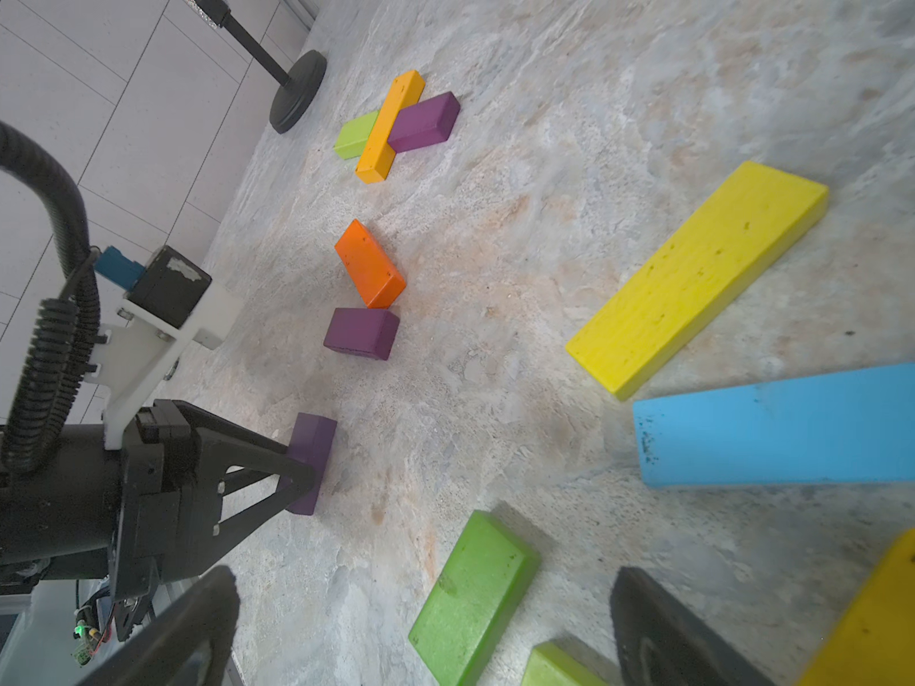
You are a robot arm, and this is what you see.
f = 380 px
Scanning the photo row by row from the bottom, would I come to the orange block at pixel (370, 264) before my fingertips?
no
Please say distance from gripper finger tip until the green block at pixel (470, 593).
8 centimetres
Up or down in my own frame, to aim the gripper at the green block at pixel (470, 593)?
down
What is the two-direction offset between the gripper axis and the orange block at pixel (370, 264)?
left by 4 centimetres, up by 2 centimetres
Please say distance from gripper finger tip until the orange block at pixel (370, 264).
23 centimetres
